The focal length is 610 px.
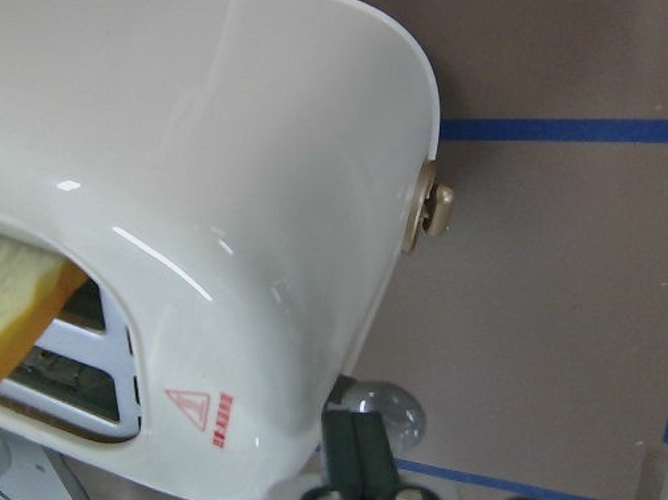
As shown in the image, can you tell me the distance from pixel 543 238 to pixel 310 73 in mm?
154

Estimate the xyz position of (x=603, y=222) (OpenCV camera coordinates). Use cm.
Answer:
(11.7, -1.2, 27.2)

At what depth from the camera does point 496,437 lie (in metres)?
0.377

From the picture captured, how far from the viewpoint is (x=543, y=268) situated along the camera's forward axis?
0.296 metres

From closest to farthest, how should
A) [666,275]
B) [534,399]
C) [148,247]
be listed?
[148,247] → [666,275] → [534,399]

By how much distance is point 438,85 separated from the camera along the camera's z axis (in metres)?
0.258

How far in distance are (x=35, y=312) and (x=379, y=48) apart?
13.5cm

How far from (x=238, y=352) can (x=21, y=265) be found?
0.221 ft

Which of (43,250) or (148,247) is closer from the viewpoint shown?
(148,247)

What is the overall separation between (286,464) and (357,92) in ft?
0.366

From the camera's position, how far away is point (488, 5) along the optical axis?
0.762ft

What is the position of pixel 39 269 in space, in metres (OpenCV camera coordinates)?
(-0.080, 0.005, 0.164)

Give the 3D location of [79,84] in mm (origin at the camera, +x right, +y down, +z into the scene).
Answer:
(-69, -45, 161)

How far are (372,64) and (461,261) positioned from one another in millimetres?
138

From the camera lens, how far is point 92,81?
0.534 feet

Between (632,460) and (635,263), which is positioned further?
(632,460)

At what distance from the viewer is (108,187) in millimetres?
138

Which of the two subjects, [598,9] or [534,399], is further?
[534,399]

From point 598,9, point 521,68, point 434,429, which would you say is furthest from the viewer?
point 434,429

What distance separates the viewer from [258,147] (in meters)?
0.155

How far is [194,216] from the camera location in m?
0.138

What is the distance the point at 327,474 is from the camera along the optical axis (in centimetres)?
13.0

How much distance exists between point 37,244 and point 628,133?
0.713 feet
